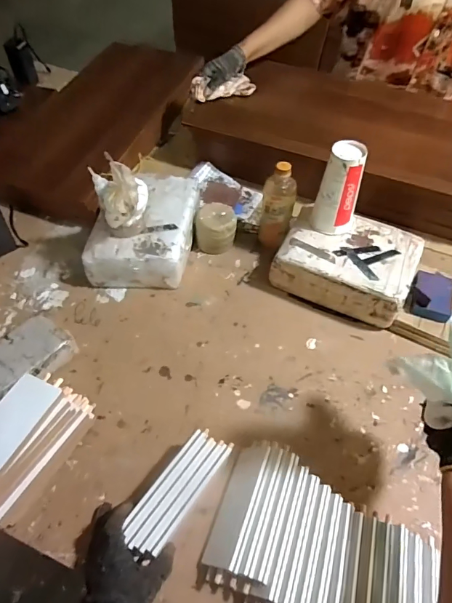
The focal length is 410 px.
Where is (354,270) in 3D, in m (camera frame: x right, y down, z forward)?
(0.247, -0.060, 0.803)

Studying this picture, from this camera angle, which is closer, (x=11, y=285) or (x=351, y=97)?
(x=11, y=285)

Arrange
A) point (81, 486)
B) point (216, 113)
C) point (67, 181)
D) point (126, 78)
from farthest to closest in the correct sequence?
point (126, 78)
point (216, 113)
point (67, 181)
point (81, 486)

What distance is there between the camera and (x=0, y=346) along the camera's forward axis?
691 mm

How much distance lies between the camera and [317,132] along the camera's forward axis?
41.96 inches

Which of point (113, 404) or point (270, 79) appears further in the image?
point (270, 79)

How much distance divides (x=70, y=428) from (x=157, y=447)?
15.3cm

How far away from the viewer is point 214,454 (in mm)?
611

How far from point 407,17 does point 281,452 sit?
1.001m

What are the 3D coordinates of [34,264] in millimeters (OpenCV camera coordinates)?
(-417, -80, 879)

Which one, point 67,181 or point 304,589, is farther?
point 67,181

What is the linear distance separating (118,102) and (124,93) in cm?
4.3

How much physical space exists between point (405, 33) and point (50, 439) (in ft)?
3.735

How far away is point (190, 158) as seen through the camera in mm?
1178

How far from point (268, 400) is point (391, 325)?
0.997 feet

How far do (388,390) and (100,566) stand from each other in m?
0.554

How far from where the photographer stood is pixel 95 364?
74.9 centimetres

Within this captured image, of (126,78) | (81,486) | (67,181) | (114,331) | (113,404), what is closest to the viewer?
(81,486)

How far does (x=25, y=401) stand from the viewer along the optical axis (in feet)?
1.749

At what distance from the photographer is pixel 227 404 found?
724 mm

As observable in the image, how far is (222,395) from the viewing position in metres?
0.736

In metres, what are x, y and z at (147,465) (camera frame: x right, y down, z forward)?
(-0.127, 0.267, 0.654)

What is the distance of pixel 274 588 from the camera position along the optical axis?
0.511 meters
